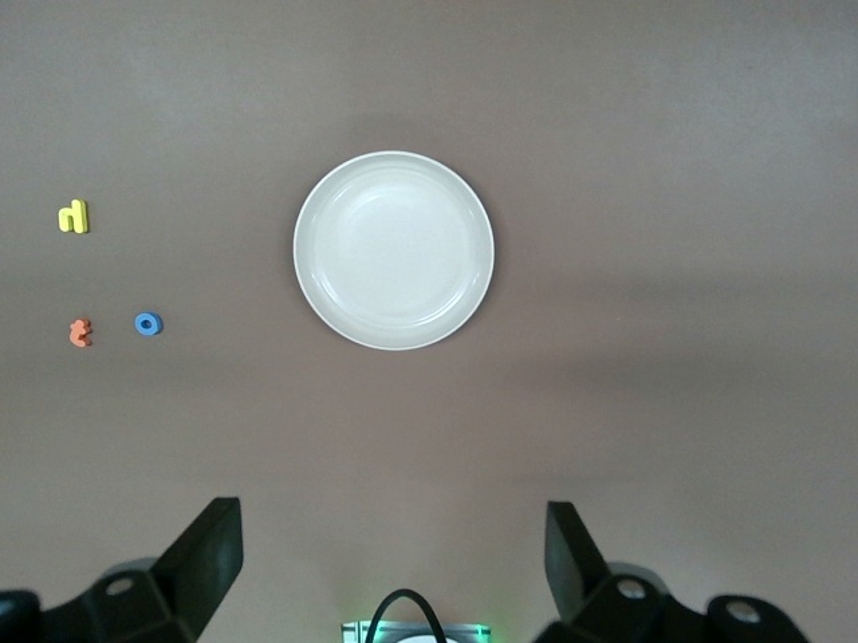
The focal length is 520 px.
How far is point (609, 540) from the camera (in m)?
0.636
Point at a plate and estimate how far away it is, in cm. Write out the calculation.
Pixel: (394, 241)
Edge pixels: (323, 179), (464, 320)
Apparent span = sqrt((464 - 323)^2 + (320 - 179)^2) = 199 px
Real span: about 19.8 cm
Distance = focal length * real span / apparent span = 520 * 19.8 / 199 = 51.7 cm
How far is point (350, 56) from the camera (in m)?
0.484
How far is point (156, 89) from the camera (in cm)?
49.4
